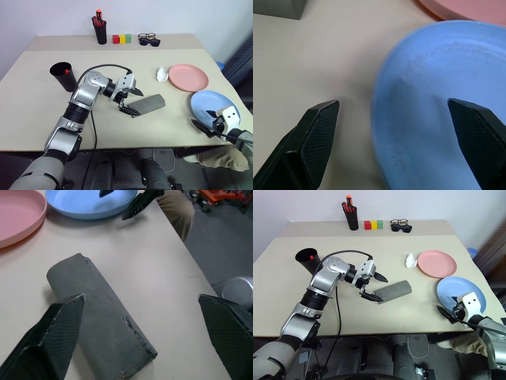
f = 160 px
<question>What's the distance from my viewpoint to the blue plate @ (430, 103)? Answer in centimetres. No need to be exact. Just the number.</question>
<answer>13</answer>
<question>Depth comparison between the surface at (432, 120) and the surface at (488, 91): which is farther?</question>
<answer>surface at (488, 91)</answer>
<question>Distance of the surface at (416, 158) from the lens? Answer in centimetres. No need to be exact. Just the number.</question>
<answer>11</answer>
<question>What depth does the camera see the surface at (494, 35) at? Answer in centimetres. No need to be exact. Just the number.</question>
<answer>16</answer>
